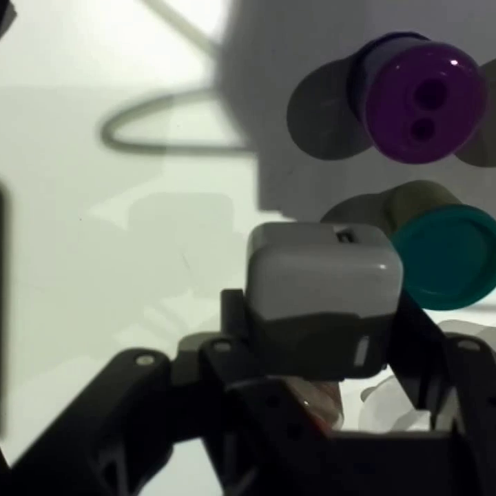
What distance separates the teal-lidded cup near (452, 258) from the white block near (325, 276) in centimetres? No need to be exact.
11
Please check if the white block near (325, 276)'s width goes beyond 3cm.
yes
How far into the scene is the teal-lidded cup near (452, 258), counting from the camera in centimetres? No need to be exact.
23
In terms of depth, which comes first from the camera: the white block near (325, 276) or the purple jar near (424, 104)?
white block
